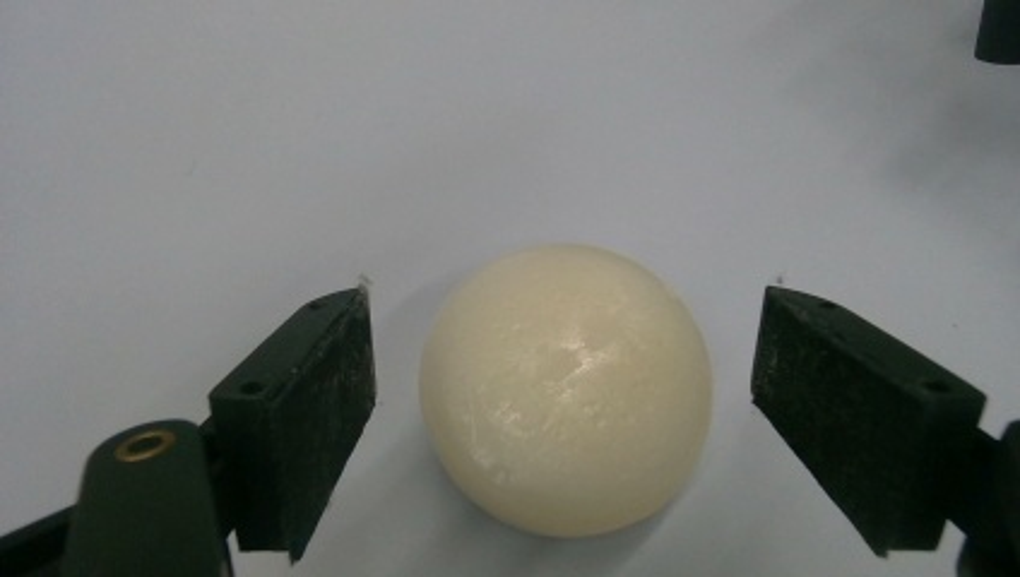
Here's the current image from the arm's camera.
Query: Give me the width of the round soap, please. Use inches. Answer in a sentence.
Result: It measures about 2.6 in.
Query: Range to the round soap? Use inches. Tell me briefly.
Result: About 4.4 in from the camera.
